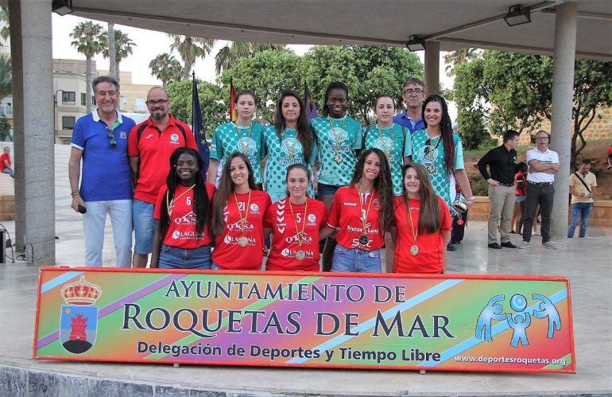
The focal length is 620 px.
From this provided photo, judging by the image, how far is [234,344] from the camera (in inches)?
165

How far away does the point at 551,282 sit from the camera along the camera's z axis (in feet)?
13.5

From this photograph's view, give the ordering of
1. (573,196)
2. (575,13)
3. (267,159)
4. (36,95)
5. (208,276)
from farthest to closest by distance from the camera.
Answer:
1. (573,196)
2. (575,13)
3. (36,95)
4. (267,159)
5. (208,276)

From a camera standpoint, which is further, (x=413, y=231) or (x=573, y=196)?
(x=573, y=196)

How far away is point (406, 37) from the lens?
43.7ft

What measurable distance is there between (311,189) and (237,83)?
91.8 feet

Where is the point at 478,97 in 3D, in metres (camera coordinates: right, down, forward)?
(7.42, -4.33, 26.83)

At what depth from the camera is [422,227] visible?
4.80 meters

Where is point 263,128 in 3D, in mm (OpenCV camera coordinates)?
(-406, -667, 5961)

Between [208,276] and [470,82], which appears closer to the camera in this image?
[208,276]

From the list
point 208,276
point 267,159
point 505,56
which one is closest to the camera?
point 208,276

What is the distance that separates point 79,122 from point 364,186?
2687 millimetres

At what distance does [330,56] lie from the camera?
29.5 meters

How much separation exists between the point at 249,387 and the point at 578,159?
24356 mm

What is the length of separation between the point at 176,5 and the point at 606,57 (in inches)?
442

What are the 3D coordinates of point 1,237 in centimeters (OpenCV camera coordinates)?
(-400, 51, 823)

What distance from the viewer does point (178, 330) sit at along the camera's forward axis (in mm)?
4223

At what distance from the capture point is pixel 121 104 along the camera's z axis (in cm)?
7731

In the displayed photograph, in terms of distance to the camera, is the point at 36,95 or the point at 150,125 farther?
the point at 36,95

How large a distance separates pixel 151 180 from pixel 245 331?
6.37 feet

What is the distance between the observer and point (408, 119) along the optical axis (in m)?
7.03

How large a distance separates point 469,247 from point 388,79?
19.9 metres

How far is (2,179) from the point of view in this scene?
990 inches
